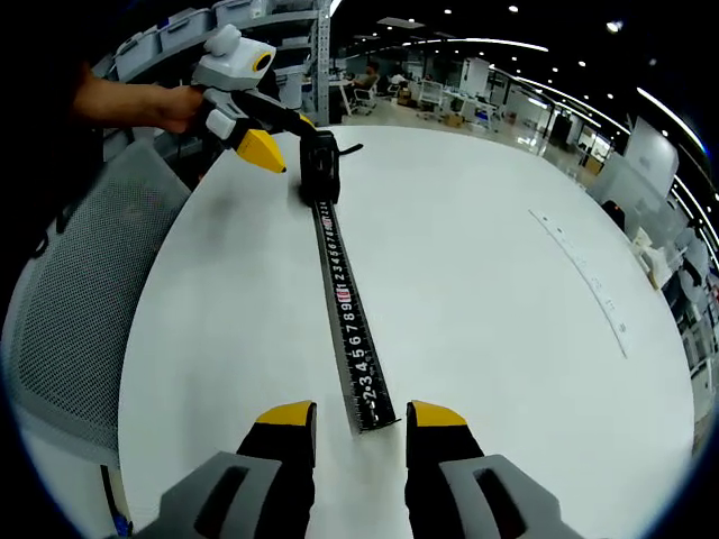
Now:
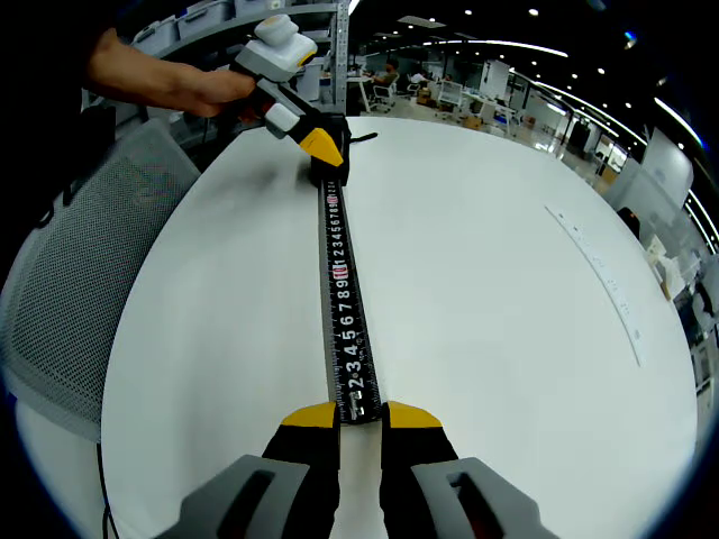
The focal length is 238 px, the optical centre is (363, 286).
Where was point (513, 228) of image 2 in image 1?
[500, 234]
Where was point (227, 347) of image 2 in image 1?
[241, 368]
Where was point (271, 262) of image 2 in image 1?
[274, 282]
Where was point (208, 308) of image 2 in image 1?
[216, 330]
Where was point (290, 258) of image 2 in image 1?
[292, 278]
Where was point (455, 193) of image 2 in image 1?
[443, 203]
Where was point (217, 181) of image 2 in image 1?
[208, 198]
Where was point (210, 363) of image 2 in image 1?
[225, 384]
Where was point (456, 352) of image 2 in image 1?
[454, 357]
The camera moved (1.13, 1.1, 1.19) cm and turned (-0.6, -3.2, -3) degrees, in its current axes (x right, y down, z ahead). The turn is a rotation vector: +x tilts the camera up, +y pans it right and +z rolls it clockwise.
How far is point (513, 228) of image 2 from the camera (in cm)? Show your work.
Same point in image 1: (500, 234)
Lens distortion: too large to triangulate
Depth ~ 24.3 cm
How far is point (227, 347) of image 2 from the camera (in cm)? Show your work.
Same point in image 1: (241, 368)
Lens distortion: too large to triangulate
Depth ~ 14.1 cm
